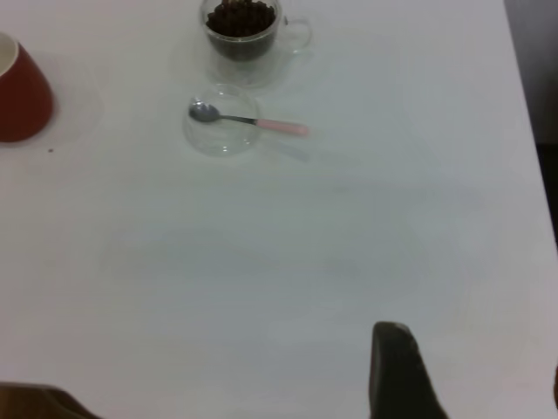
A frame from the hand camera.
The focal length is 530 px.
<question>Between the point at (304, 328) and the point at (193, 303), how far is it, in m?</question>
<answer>~0.103 meters.</answer>
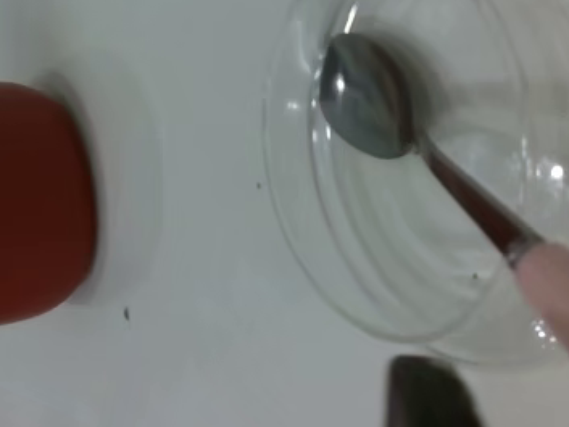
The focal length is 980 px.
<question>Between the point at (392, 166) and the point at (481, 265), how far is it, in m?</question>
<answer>~0.030 meters.</answer>
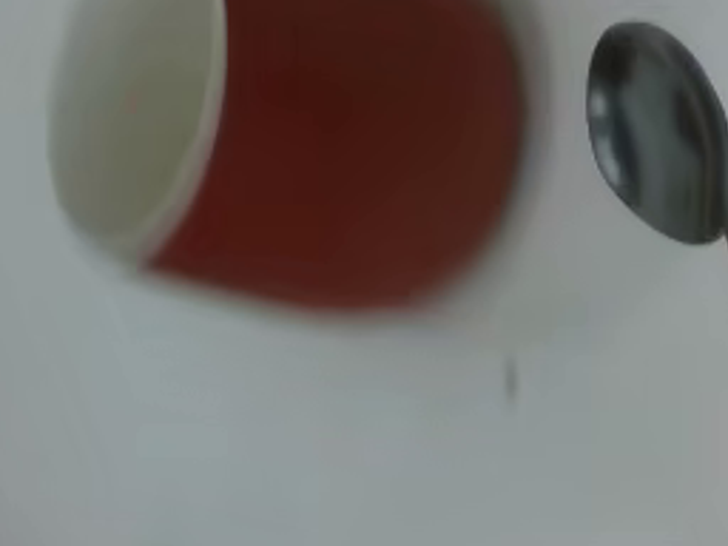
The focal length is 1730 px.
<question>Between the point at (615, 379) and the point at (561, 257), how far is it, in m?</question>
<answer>~0.033 meters.</answer>
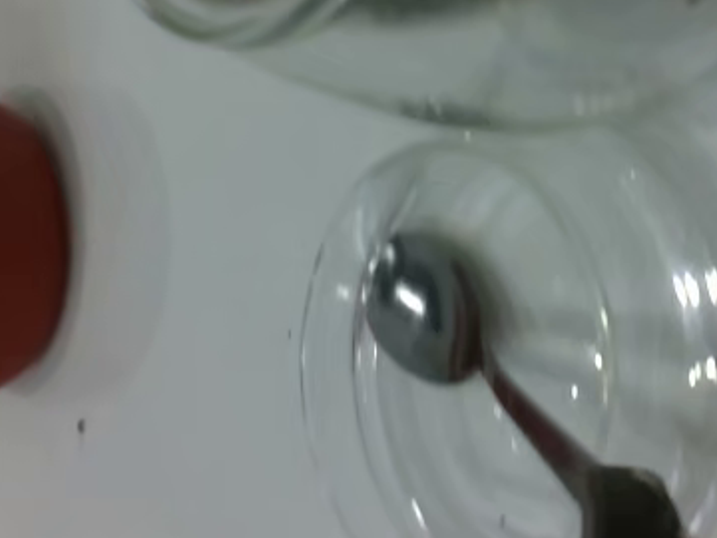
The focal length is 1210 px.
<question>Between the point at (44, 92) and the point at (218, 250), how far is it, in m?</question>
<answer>~0.109 meters.</answer>
